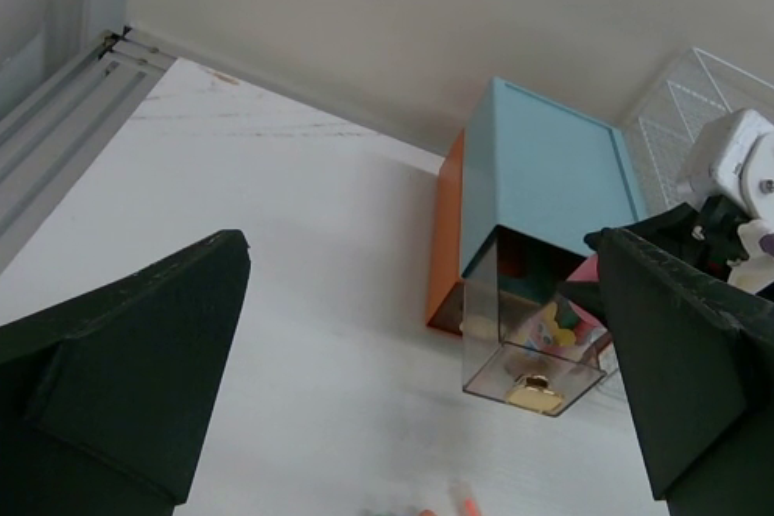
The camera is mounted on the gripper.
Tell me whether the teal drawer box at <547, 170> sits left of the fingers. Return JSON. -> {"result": false}
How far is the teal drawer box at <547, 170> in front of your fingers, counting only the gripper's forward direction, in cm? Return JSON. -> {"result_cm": 27.2}
